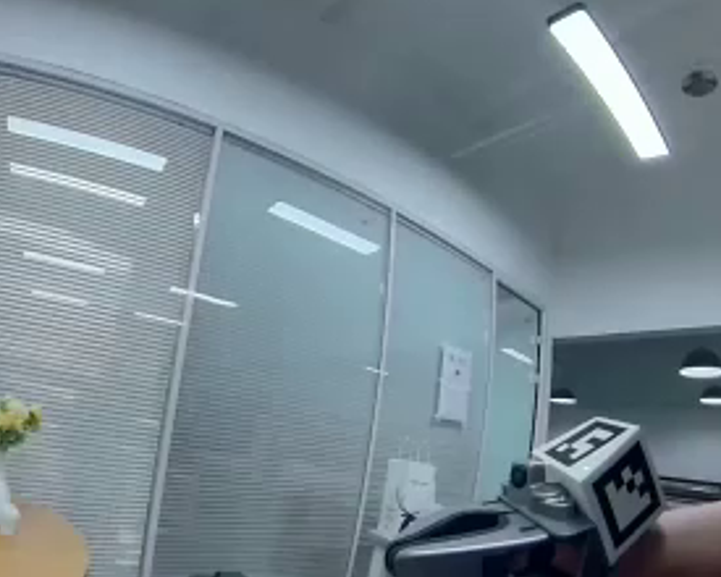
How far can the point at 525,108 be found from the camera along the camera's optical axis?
317.5 centimetres

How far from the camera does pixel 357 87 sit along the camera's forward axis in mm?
2555

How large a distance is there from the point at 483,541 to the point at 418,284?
227.3 centimetres

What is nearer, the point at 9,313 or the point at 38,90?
the point at 9,313

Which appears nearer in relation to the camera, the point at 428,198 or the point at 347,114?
the point at 347,114

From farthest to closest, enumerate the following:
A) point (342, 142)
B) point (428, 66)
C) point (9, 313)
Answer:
point (428, 66)
point (342, 142)
point (9, 313)

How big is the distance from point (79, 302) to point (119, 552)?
3.242 feet

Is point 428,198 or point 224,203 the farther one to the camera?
point 428,198

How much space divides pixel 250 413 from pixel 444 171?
222.7cm

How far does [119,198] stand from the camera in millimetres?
1373

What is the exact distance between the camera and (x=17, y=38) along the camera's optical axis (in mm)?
1207

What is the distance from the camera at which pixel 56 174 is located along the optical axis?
3.992 ft

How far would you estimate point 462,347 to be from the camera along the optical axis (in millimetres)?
2716

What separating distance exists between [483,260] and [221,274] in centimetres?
205.7

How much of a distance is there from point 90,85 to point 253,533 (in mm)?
2095

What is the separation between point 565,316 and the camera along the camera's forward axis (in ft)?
12.410

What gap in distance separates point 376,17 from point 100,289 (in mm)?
2410

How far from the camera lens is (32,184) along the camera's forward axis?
3.758 feet

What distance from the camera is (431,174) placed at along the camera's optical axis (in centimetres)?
287.8

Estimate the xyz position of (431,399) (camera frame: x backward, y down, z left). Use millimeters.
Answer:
(-2411, 646, -441)

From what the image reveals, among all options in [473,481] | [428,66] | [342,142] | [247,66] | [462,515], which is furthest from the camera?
[428,66]

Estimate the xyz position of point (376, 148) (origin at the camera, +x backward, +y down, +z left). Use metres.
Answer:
(-2.534, -0.856, -0.121)

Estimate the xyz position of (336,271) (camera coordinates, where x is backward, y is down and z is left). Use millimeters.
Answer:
(-2065, -87, 115)
